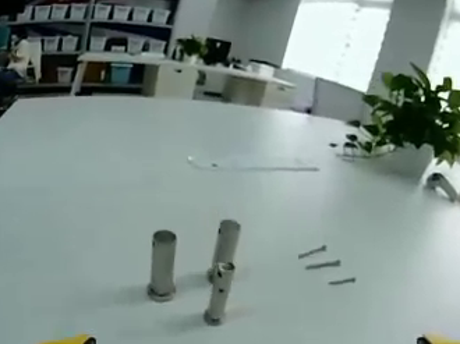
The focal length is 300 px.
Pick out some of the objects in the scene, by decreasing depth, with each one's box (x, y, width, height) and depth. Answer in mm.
white storage bin: [57, 67, 17, 18]; 3718 mm
white storage bin: [113, 4, 19, 17]; 3704 mm
white storage bin: [60, 35, 19, 18]; 3602 mm
white storage bin: [92, 3, 20, 18]; 3555 mm
white storage bin: [43, 36, 17, 17]; 3474 mm
white storage bin: [33, 6, 19, 15]; 3059 mm
green potted plant: [177, 35, 29, 29]; 2915 mm
white desk: [71, 52, 225, 55]; 2598 mm
metal cylinder: [206, 220, 35, 63]; 257 mm
metal cylinder: [148, 230, 29, 72]; 244 mm
metal cylinder: [204, 262, 32, 63]; 212 mm

